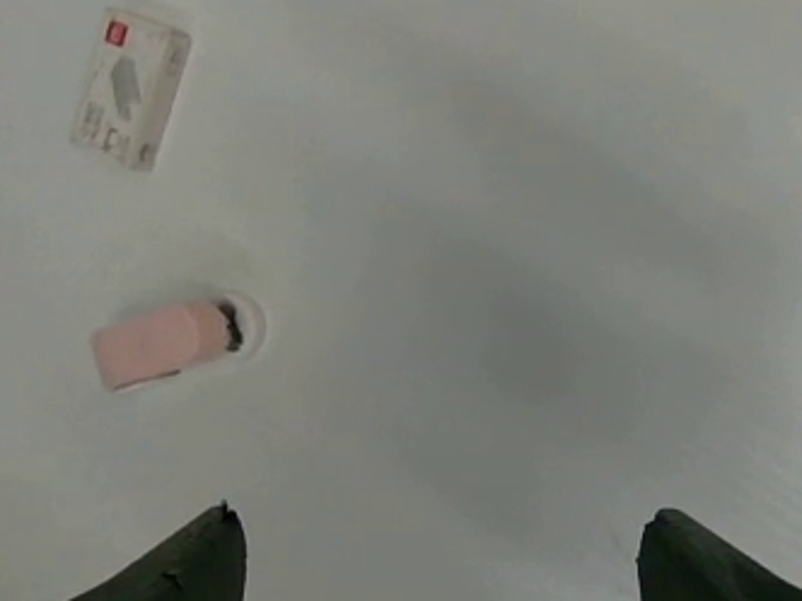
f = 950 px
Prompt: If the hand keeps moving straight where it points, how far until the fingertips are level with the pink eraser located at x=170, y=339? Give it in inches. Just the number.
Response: 6.2

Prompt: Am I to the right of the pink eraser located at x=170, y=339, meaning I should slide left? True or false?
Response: true

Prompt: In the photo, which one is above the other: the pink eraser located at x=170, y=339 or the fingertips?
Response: the pink eraser located at x=170, y=339

